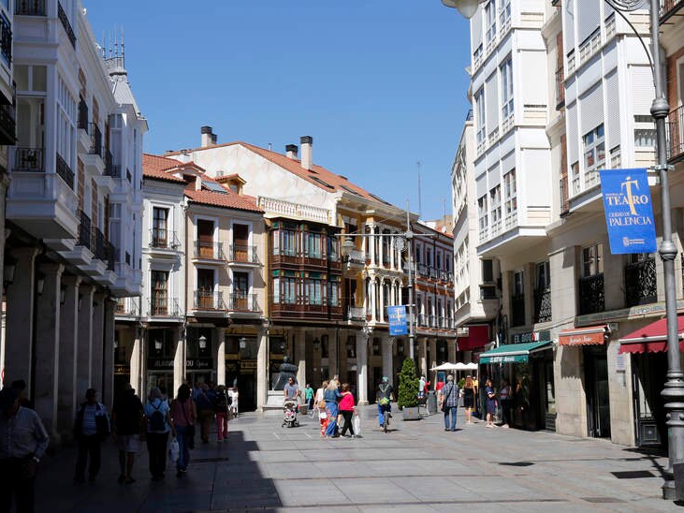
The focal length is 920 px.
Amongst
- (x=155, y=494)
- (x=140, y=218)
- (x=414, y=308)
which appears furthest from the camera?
(x=414, y=308)

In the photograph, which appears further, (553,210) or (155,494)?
(553,210)

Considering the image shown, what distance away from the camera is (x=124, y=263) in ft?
115

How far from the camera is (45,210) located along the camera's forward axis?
19284 mm

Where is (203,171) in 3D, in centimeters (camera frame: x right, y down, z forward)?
(-941, -575, 6250)

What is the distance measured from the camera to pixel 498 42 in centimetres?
3125

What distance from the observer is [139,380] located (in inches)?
2109

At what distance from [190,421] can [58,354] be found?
31.9 feet

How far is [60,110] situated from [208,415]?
997 cm

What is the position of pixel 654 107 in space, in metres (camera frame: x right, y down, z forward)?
(4.92, -2.35, 14.47)

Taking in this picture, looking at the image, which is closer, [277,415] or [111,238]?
[111,238]

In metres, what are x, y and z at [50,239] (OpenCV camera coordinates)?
(-7.05, -0.42, 22.30)

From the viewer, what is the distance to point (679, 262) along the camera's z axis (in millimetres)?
20559

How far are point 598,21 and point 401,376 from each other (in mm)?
19856

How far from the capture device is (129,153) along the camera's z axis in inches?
1417

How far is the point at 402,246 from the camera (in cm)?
4406

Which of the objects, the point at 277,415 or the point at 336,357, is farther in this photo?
the point at 336,357

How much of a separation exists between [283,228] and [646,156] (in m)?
41.6

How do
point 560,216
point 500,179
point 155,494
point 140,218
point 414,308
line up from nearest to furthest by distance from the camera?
point 155,494, point 560,216, point 500,179, point 140,218, point 414,308

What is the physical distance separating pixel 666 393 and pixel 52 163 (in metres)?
13.0

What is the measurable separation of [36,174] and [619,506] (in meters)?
13.2

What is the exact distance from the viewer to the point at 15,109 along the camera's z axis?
1810cm

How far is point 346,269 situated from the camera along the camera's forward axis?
67.7 metres
